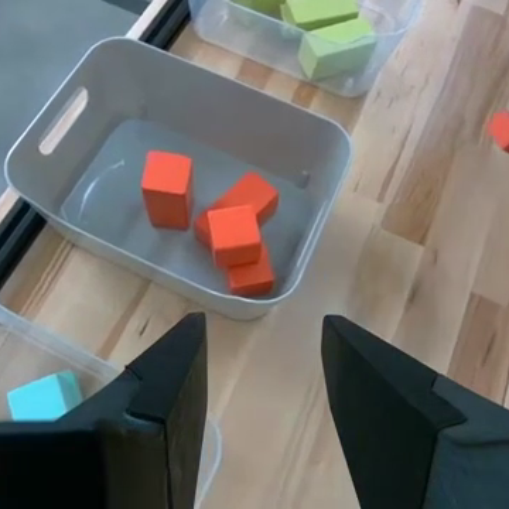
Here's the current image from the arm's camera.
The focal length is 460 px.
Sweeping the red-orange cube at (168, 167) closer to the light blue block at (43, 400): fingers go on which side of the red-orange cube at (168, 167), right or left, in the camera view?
Right.
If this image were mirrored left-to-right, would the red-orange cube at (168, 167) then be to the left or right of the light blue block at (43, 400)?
Left.
